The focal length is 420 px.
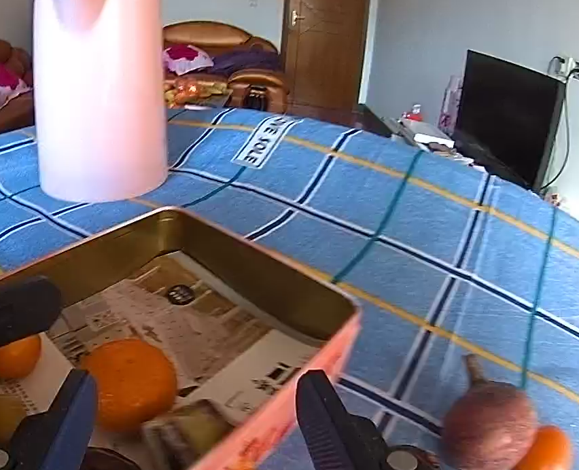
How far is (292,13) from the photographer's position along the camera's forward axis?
3871 millimetres

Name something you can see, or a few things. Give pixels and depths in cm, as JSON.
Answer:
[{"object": "purple round fruit", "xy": [489, 424], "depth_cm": 15.9}]

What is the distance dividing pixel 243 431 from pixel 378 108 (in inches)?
161.32

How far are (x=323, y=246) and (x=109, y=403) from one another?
0.225m

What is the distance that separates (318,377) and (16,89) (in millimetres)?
3036

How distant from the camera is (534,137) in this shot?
137.3 centimetres

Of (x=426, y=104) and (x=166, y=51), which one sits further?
(x=166, y=51)

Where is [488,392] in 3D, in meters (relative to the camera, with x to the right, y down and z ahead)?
(0.098, 0.070, 0.173)

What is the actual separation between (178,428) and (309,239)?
0.224 metres

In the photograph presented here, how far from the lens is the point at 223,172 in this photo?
42.6 cm

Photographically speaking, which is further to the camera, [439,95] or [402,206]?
[439,95]

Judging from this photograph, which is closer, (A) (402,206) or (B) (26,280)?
(B) (26,280)

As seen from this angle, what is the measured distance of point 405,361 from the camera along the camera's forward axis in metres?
0.240

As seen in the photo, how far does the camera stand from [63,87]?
30.9 cm

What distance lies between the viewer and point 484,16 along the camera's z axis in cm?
193.2

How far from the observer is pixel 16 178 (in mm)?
375

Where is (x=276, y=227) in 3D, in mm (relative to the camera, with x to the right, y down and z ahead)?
(-11, -6, 356)

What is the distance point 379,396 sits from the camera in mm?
214
